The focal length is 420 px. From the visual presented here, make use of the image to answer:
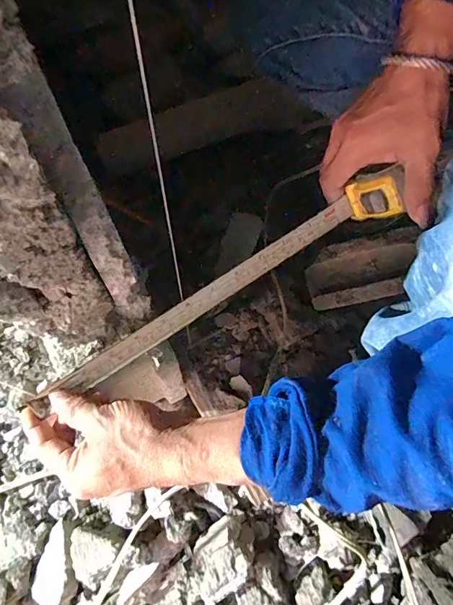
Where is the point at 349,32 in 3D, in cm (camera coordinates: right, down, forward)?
(12.1, -26.5, 40.7)

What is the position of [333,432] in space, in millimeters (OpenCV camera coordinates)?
(65, 78, 251)

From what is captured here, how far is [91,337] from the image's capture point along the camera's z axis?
34.4 cm

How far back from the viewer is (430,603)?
469mm

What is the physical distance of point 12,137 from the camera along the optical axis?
0.161m

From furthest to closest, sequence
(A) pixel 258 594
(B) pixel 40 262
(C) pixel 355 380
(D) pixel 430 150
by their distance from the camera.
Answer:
(A) pixel 258 594 > (D) pixel 430 150 > (C) pixel 355 380 > (B) pixel 40 262

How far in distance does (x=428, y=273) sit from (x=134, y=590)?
498mm

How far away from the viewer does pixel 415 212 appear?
330 mm

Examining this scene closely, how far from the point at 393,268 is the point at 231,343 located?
264 mm

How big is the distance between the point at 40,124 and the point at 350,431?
0.236 metres

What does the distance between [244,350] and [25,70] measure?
19.69 inches

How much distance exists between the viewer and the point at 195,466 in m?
0.272

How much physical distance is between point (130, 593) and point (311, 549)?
0.756 ft

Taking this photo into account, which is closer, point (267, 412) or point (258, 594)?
point (267, 412)

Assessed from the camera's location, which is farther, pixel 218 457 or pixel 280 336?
pixel 280 336

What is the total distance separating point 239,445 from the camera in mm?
268

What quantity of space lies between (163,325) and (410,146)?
0.793 feet

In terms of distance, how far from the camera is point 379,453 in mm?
240

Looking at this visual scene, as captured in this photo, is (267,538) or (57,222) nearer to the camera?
(57,222)

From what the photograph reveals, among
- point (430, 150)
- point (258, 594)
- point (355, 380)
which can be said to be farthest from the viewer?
point (258, 594)

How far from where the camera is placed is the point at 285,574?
536 mm

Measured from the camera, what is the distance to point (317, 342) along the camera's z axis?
0.627 metres

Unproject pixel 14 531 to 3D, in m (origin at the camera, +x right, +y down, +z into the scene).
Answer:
(-0.278, 0.301, 0.545)
